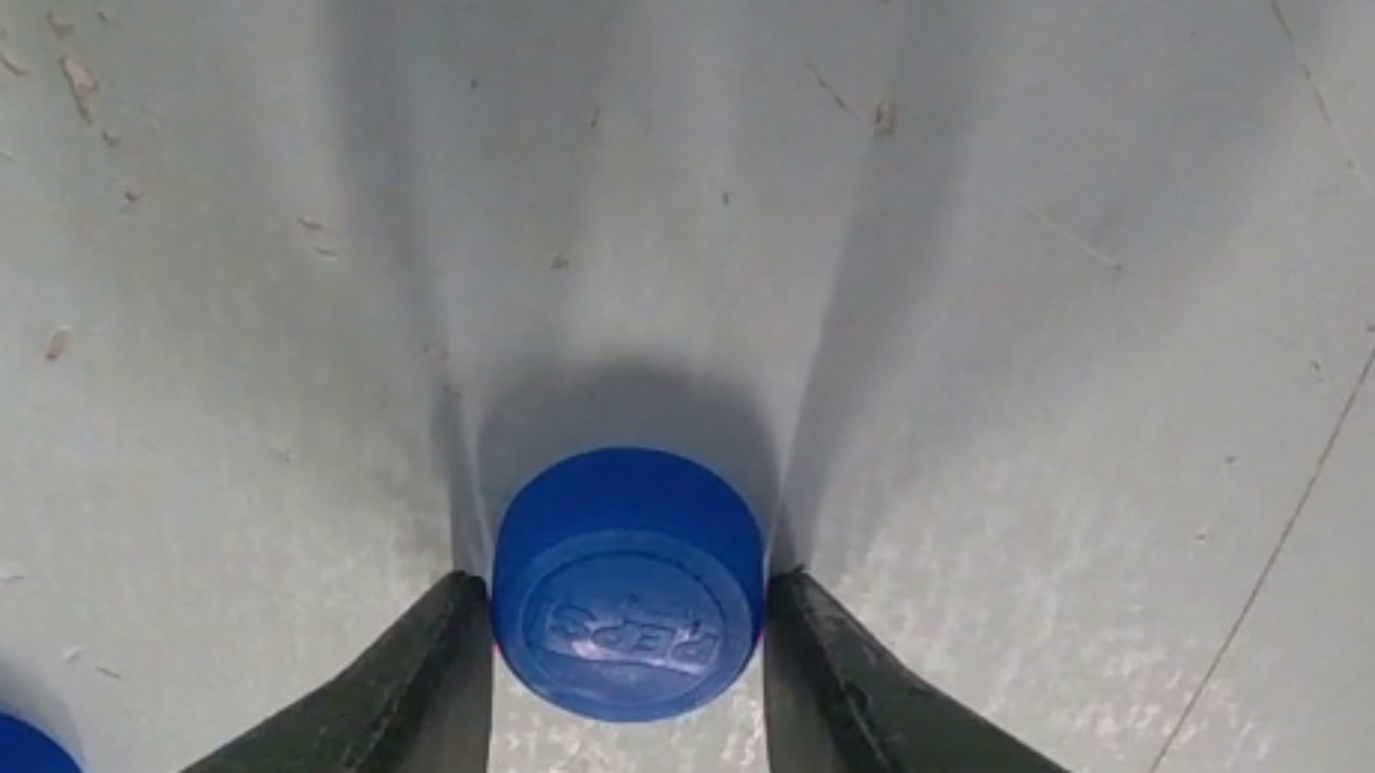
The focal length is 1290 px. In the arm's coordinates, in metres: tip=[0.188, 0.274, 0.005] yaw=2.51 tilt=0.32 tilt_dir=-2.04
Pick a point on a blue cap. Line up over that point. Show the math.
Blue cap: at (624, 598)
Where the gripper would land: (624, 606)
Offset right in the picture ≈ 0.000 m
Offset up in the picture ≈ 0.010 m
Picture right, in the arm's axes = (cos(yaw), sin(yaw)) = (cos(2.51), sin(2.51)) = (-0.807, 0.590)
Picture up, in the arm's axes = (-sin(yaw), cos(yaw)) = (-0.590, -0.807)
Move = offset right × picture right + offset up × picture up = 0.000 × (-0.807, 0.590) + 0.010 × (-0.590, -0.807) = (-0.006, -0.008) m
Target = tip + move = (0.188, 0.274) + (-0.006, -0.008) = (0.182, 0.266) m
Distance to move = √((-0.006)² + (-0.008)²) = 0.010 m
Already lined up (within 0.02 m)? 0.010 < 0.02, so yes
